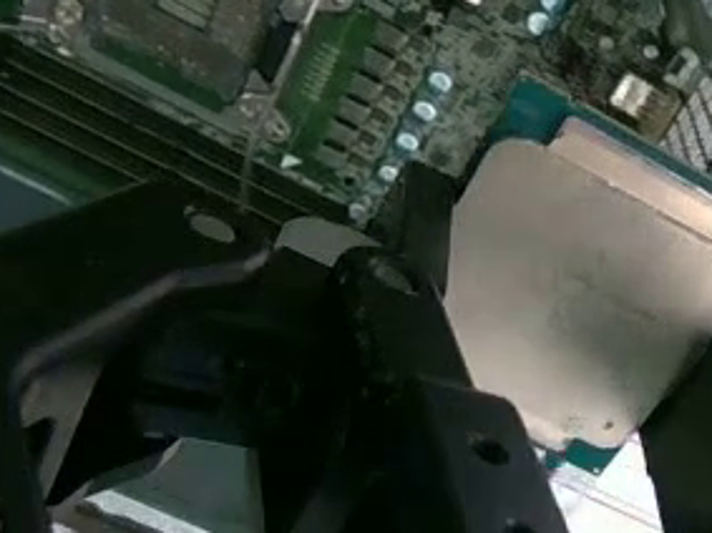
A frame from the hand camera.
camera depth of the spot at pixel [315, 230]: 5.1 in
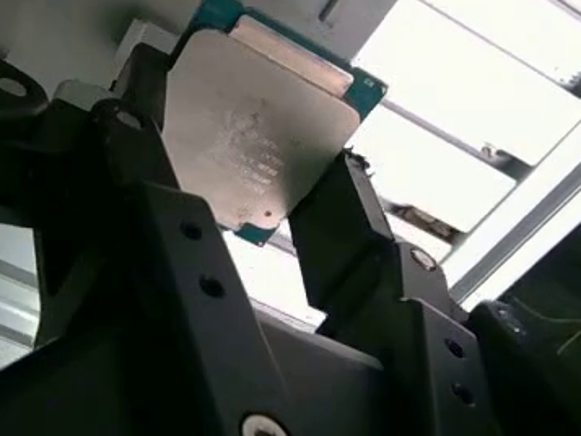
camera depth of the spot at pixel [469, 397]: 3.6 in
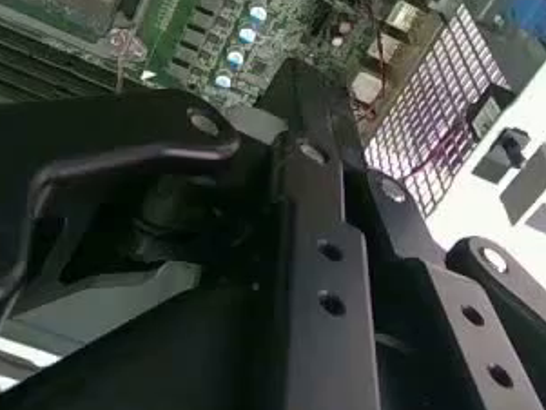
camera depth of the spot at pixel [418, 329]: 3.8 in
